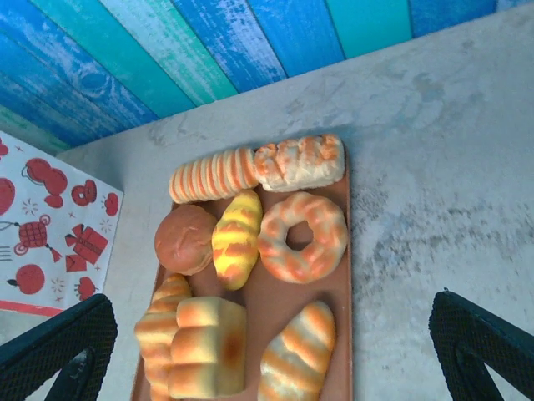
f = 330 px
1. The croissant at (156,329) lands on which side, left or right, if the image is flipped side-to-side?
right
2. To tow the croissant closer to the centre of the photo, which side of it should the rope be tied to, left or right?
right
